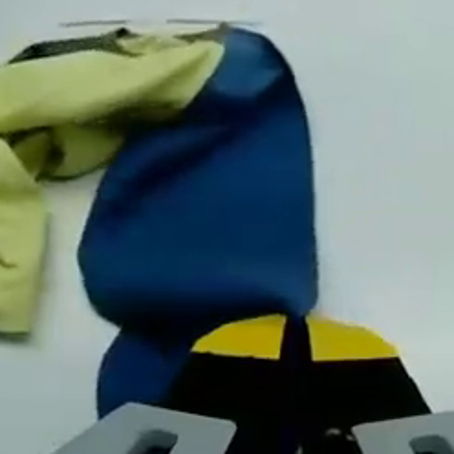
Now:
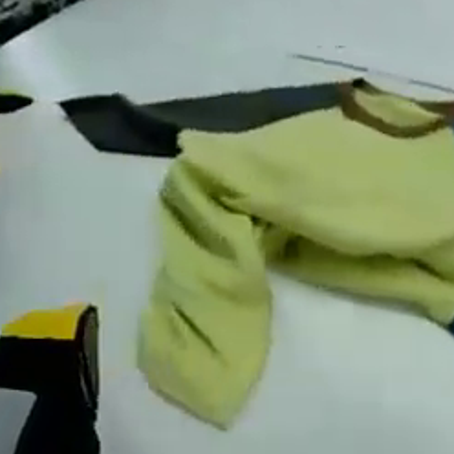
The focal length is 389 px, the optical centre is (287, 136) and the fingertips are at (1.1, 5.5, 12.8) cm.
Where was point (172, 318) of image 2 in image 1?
out of view
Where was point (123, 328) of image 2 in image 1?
out of view
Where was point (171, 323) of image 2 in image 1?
out of view
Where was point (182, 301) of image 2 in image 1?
out of view
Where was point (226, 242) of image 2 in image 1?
out of view
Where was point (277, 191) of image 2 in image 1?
[21, 99]
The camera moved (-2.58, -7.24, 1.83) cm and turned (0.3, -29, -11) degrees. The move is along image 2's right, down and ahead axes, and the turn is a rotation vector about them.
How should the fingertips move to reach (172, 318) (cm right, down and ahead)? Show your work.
In image 1: out of view, so can't triangulate
Estimated depth ≈ 19.6 cm
Right of the camera ≈ -6.5 cm
Down from the camera ≈ 10.3 cm
From the fingertips = (right, down, depth) - fingertips = (-6.5, 10.3, 19.6) - (1.1, 5.5, 12.8) = (-7.6, 4.8, 6.8) cm
Would closing now pinch that exact spot? no
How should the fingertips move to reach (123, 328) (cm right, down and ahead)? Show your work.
In image 1: out of view, so can't triangulate
Estimated depth ≈ 22.1 cm
Right of the camera ≈ -11.0 cm
Down from the camera ≈ 12.9 cm
From the fingertips = (right, down, depth) - fingertips = (-11.0, 12.9, 22.1) - (1.1, 5.5, 12.8) = (-12.1, 7.4, 9.3) cm
Would closing now pinch that exact spot? no
